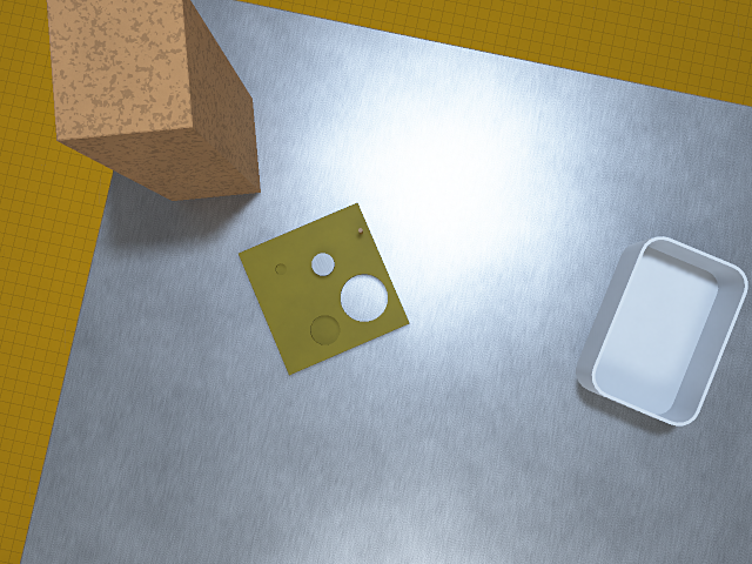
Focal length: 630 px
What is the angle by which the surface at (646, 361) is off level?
0°.
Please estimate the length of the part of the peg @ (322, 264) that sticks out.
8 mm.
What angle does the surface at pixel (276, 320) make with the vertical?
90°.
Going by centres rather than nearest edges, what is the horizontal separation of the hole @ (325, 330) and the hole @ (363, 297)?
51 mm.
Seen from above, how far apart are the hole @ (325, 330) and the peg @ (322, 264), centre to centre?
66 mm.
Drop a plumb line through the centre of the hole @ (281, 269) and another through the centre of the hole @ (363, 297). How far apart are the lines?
90 mm.
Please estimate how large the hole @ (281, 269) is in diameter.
12 mm.
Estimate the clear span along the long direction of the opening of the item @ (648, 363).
157 mm.
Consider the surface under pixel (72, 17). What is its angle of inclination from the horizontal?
0°.
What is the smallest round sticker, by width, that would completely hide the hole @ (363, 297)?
49 mm.
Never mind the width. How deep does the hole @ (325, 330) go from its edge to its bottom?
5 mm.
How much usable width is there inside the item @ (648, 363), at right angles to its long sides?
101 mm.
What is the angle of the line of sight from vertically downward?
3°.
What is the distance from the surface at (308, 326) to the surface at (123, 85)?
295 mm.
